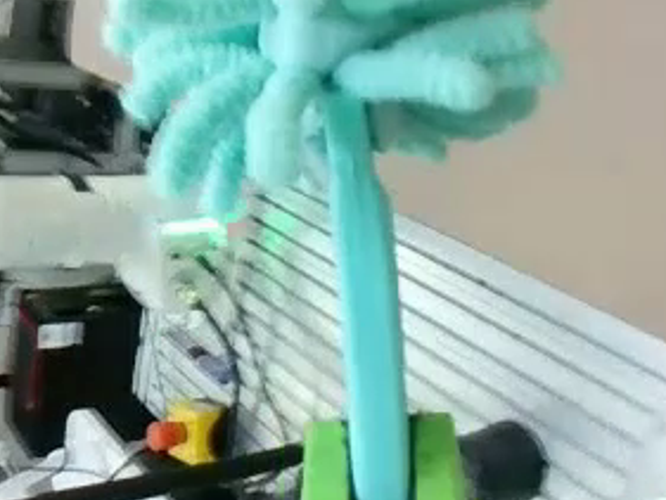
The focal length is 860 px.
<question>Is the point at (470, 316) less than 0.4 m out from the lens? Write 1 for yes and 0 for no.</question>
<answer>0</answer>
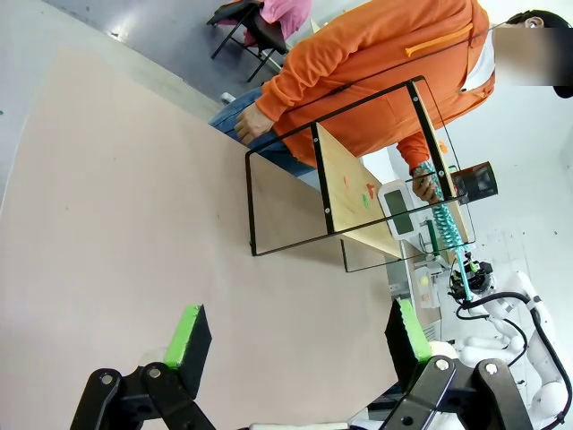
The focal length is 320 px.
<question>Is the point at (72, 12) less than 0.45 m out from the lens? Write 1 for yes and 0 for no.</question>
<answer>0</answer>
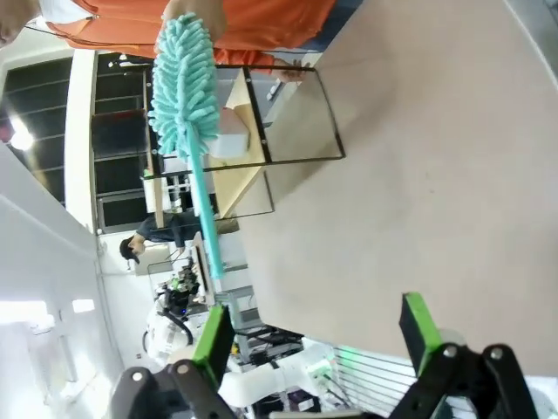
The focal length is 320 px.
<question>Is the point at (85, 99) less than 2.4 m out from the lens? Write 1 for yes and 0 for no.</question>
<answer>0</answer>
